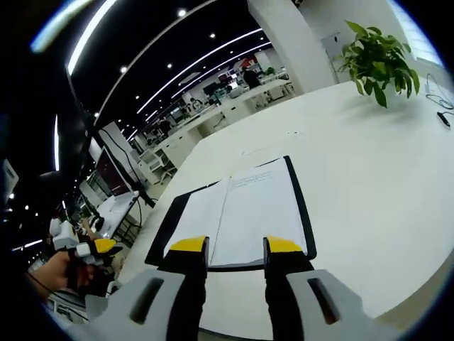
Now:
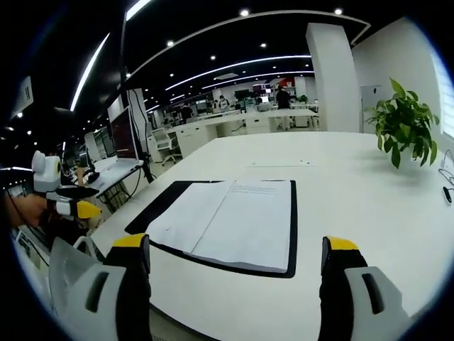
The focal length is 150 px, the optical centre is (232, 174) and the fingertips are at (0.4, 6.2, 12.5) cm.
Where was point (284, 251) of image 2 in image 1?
[298, 233]
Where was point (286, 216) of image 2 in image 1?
[289, 195]
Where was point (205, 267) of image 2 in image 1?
[227, 274]
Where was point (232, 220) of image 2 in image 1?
[239, 218]
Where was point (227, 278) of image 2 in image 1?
[252, 278]
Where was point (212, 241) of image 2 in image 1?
[226, 246]
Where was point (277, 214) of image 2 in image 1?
[281, 197]
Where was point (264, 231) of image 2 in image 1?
[274, 219]
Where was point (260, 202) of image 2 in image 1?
[261, 190]
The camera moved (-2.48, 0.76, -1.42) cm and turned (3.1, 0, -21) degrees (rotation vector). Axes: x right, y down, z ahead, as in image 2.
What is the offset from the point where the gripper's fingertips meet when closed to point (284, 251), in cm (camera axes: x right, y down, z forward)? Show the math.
In image 1: (298, 233)
Lens distortion: too large to triangulate
Depth by eye ~ 23.3 cm
Right of the camera ~ 9.2 cm
Down from the camera ~ 13.9 cm
From the fingertips = (right, down, depth) - fingertips = (9.2, 13.9, 23.3) - (0.4, 6.2, 12.5) = (8.8, 7.7, 10.8) cm
Between the fingers? no
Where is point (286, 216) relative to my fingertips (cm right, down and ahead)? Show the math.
In image 1: (289, 195)
Lens distortion: small
Without the rotation = (289, 195) rotated by (-3.1, 0, 21) degrees = (277, 223)
Disparity in x = 277 - 286 = -9 px, too small to triangulate
Depth by eye ~ 31.5 cm
Right of the camera ~ 12.1 cm
Down from the camera ~ 9.5 cm
From the fingertips = (right, down, depth) - fingertips = (12.1, 9.5, 31.5) - (0.4, 6.2, 12.5) = (11.7, 3.3, 19.0) cm
Between the fingers? no
